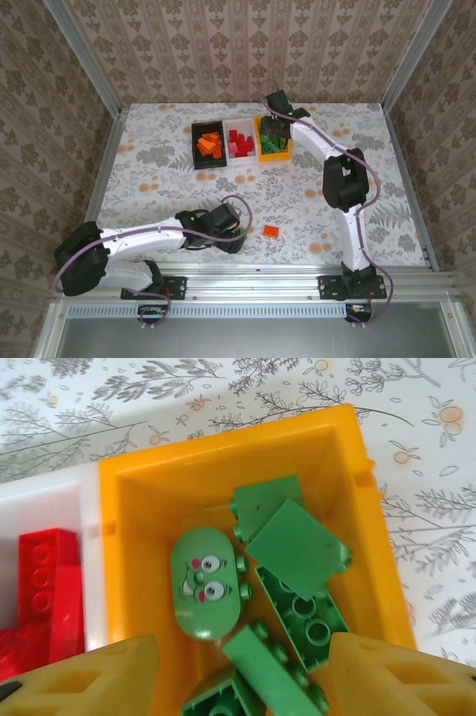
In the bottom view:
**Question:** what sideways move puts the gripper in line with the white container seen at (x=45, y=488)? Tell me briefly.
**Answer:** Should be 0.097 meters left.

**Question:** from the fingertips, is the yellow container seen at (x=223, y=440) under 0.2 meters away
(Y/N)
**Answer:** Y

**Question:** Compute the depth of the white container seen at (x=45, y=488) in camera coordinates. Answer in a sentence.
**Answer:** It's roughly 0.142 meters from the lens.

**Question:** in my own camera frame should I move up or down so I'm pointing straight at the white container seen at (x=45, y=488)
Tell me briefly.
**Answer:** Up.

